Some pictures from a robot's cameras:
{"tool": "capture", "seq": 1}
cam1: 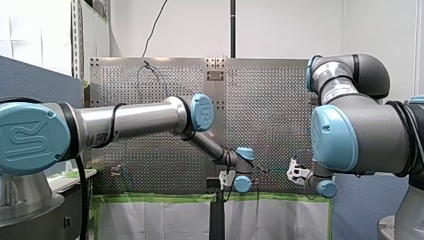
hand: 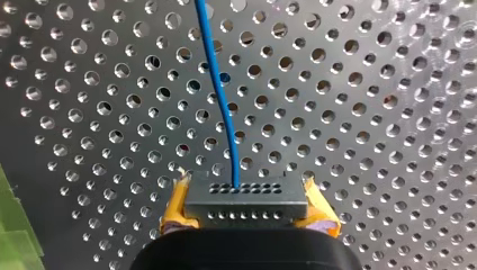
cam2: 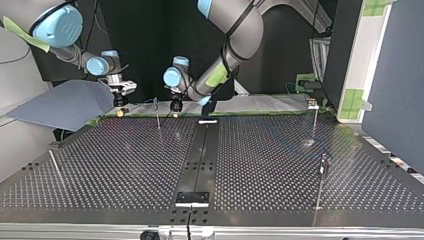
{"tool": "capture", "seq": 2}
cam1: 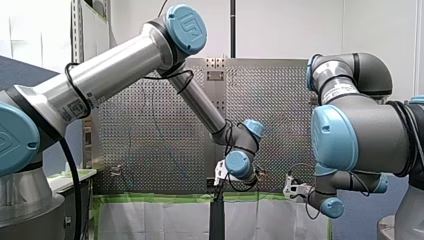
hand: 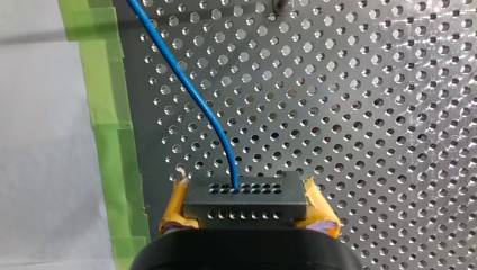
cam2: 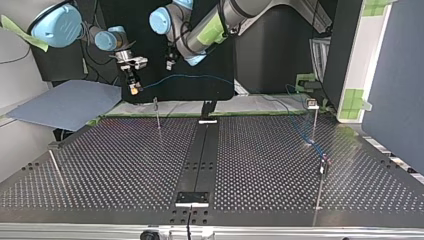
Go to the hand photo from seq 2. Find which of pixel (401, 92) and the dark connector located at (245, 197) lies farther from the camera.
pixel (401, 92)
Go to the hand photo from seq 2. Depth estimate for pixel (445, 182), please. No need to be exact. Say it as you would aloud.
three hundred forty-one millimetres
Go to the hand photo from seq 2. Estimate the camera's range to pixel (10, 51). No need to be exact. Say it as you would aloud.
three hundred twenty-nine millimetres
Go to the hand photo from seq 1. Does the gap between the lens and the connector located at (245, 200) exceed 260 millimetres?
no
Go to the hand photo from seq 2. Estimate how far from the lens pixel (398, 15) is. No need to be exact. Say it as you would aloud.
three hundred four millimetres
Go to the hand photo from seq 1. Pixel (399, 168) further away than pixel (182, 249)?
yes
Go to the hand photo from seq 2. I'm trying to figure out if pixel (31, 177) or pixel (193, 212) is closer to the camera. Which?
pixel (193, 212)
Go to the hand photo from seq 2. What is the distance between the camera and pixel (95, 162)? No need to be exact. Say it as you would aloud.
three hundred fifty-three millimetres
